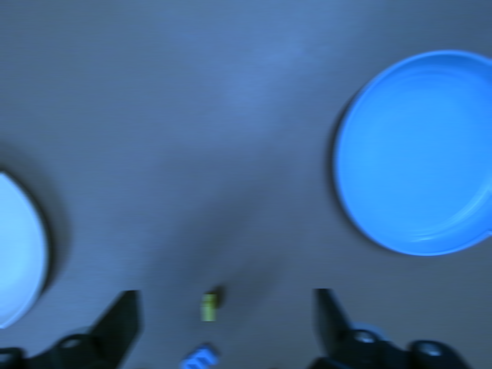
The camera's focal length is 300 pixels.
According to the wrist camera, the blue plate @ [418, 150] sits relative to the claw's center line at 79 mm up.
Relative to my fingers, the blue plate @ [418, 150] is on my right.
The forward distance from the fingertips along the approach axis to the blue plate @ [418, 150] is 151 mm.
